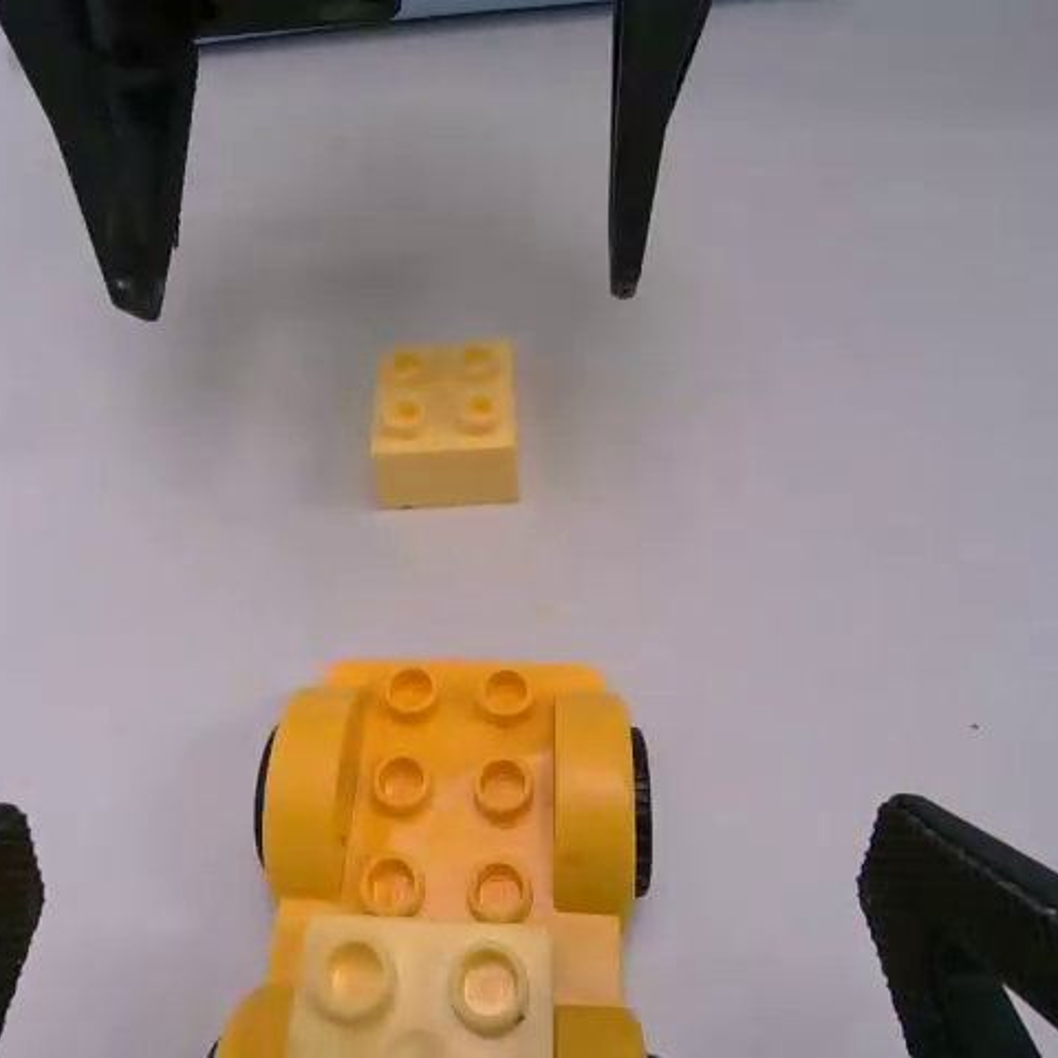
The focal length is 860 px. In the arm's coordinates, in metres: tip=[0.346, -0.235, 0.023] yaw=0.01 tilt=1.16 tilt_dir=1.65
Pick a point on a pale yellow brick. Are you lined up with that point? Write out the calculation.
Pale yellow brick: pixel (419, 997)
Spot straight below the gripper: (478, 908)
Gap right in the picture ≈ -0.007 m
Gap up in the picture ≈ -0.010 m
Picture right, in the arm's axes = (cos(yaw), sin(yaw)) = (cos(0.01), sin(0.01)) = (1.000, 0.010)
Picture up, in the arm's axes = (-sin(yaw), cos(yaw)) = (-0.010, 1.000)
Move = gap right * picture right + gap up * picture up = -0.007 * (1.000, 0.010) + (-0.010) * (-0.010, 1.000) = (-0.007, -0.010) m
Goal = tip + move = (0.346, -0.235) + (-0.007, -0.010) = (0.339, -0.245) m
Length of the move = sqrt((-0.007)^2 + (-0.010)^2) = 0.012 m
Lined up (within 0.02 m)? 0.012 < 0.02, so yes
